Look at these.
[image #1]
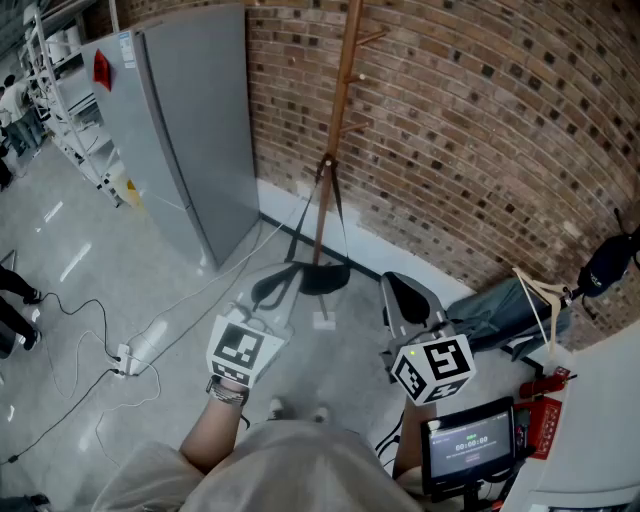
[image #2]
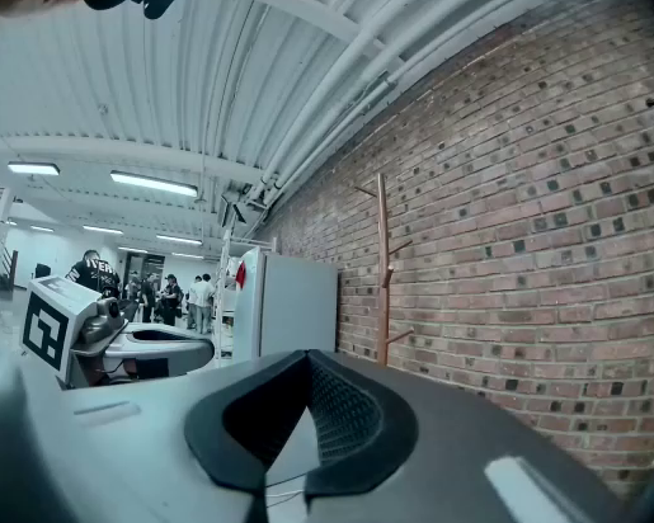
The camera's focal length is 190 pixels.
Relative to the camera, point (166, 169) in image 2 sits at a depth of 207 centimetres.
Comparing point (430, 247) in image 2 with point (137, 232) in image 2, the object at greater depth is point (137, 232) in image 2.
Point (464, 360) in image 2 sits 60 centimetres from the camera.
